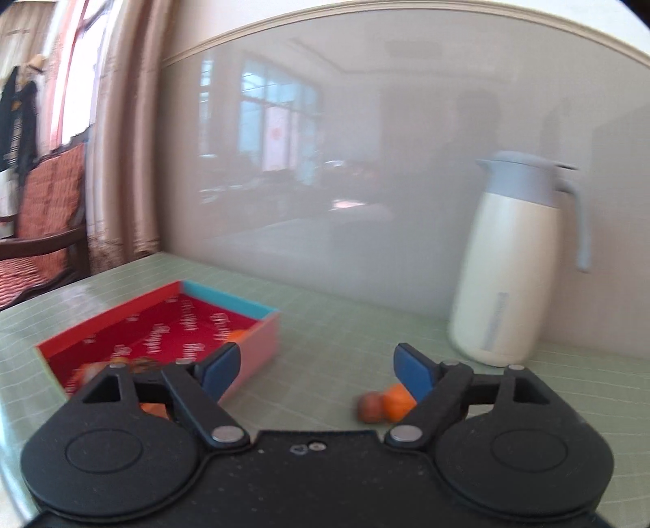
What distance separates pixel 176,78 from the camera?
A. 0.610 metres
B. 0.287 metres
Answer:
A.
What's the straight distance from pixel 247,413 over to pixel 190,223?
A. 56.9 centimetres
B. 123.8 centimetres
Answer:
A.
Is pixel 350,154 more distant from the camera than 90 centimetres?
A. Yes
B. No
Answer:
B.
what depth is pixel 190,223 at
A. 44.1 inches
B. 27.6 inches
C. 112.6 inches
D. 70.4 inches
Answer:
B.
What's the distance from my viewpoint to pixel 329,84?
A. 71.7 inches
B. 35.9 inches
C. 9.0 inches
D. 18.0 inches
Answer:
D.
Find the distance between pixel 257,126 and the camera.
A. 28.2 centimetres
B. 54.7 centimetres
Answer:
B.
